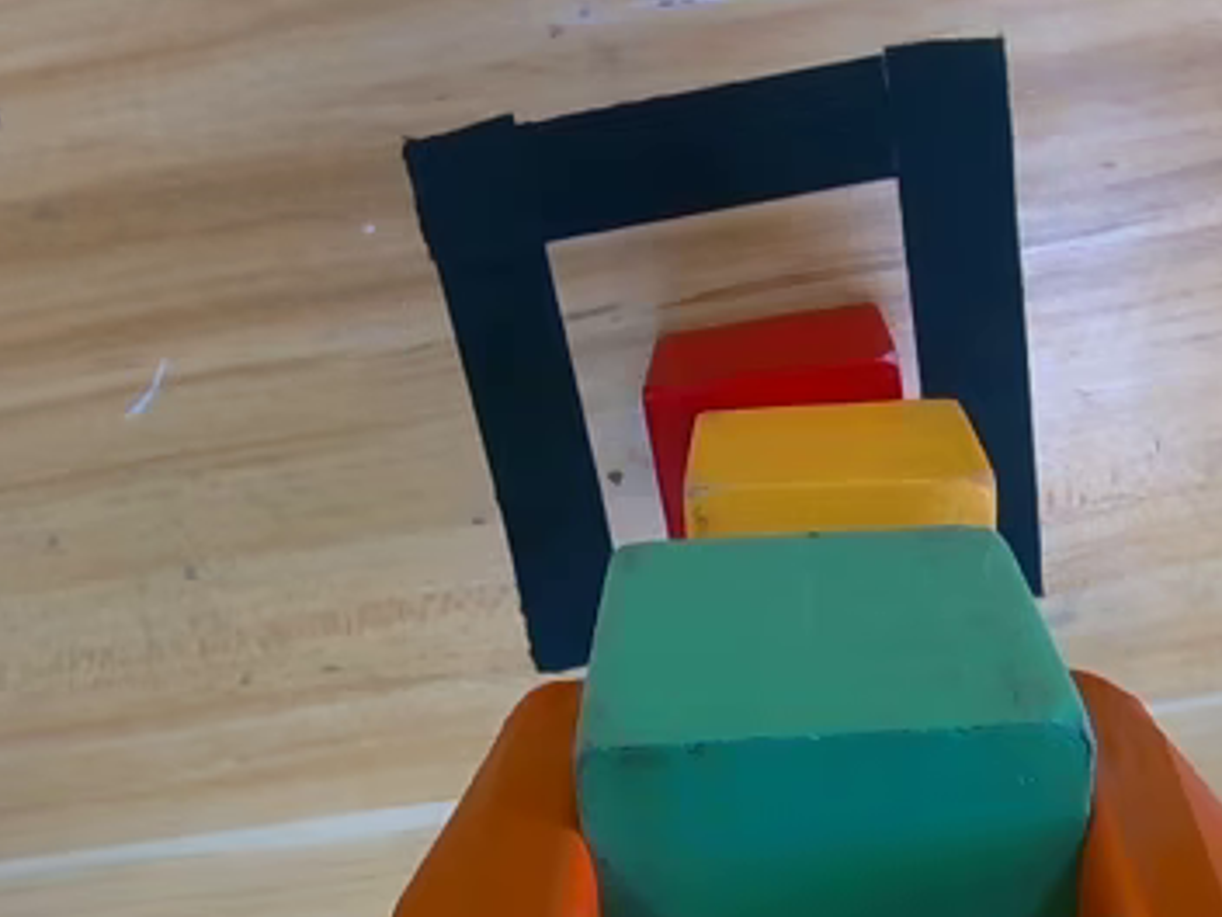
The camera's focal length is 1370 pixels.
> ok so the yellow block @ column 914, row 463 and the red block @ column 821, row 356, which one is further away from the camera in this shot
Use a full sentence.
Of the yellow block @ column 914, row 463 and the red block @ column 821, row 356, the more remote from the camera is the red block.
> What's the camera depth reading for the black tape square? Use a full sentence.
In camera coordinates, the black tape square has a depth of 23.6 cm.
